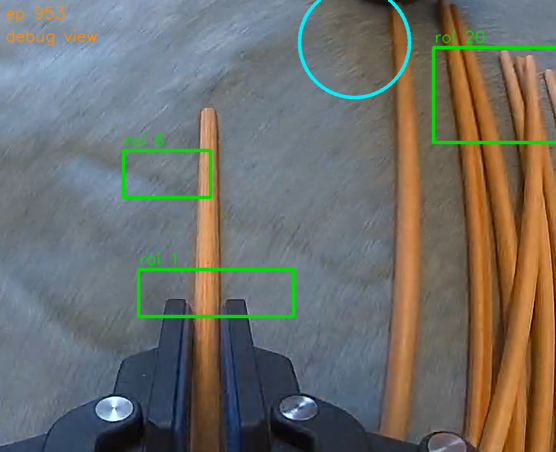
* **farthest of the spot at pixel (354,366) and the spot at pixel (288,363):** the spot at pixel (354,366)
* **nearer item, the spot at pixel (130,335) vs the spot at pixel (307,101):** the spot at pixel (130,335)
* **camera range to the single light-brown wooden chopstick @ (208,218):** 13.8 centimetres
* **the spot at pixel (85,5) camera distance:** 15.4 centimetres
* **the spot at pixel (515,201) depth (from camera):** 16.6 centimetres
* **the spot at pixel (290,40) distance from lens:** 16.8 centimetres
